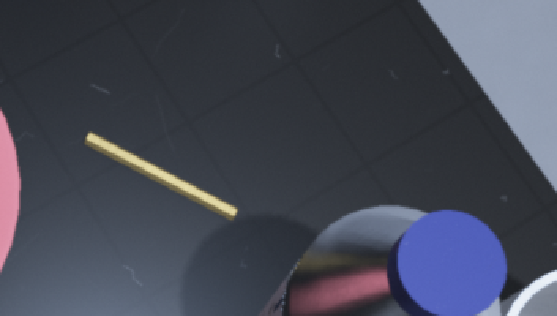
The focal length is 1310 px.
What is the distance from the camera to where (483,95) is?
1.992ft

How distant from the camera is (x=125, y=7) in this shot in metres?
0.594

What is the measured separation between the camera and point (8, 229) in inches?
21.22

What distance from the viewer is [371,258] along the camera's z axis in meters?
0.389

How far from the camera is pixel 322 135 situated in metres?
0.590

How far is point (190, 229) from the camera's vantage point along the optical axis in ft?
1.861

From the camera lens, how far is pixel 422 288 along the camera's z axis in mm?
357
